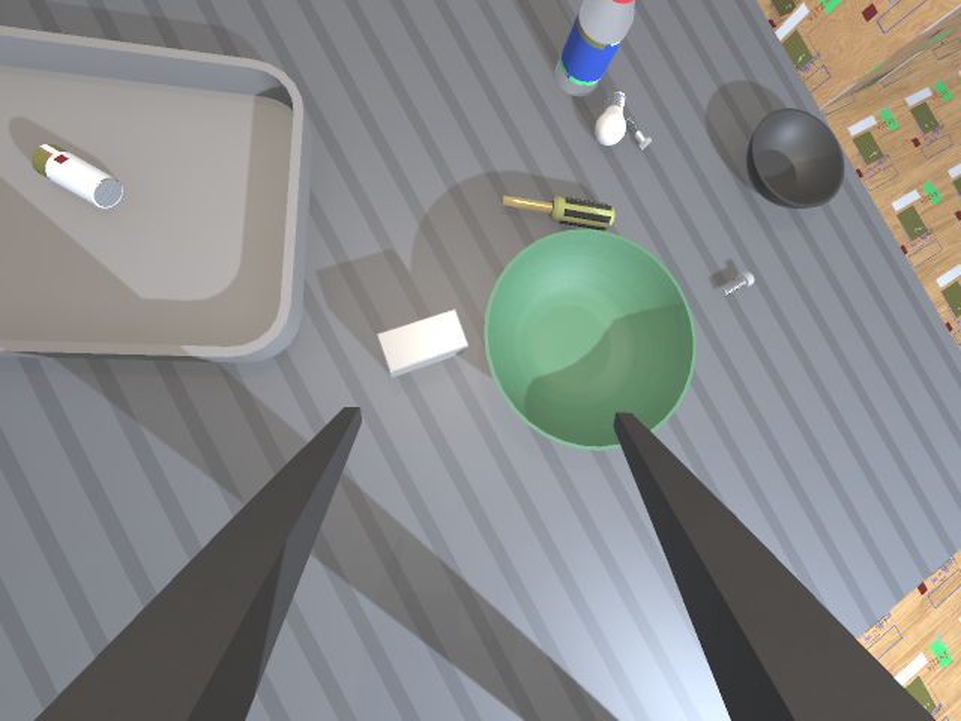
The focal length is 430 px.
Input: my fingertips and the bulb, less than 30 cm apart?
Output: No
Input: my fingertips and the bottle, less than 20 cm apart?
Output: No
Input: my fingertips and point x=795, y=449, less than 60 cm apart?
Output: Yes
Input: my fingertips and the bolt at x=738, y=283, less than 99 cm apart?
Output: Yes
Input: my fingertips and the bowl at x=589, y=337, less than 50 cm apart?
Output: Yes
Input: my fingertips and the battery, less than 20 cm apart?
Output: No
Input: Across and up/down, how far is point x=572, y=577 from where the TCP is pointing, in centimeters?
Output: Adjust 8 cm to the right and 27 cm down.
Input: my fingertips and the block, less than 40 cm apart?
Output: Yes
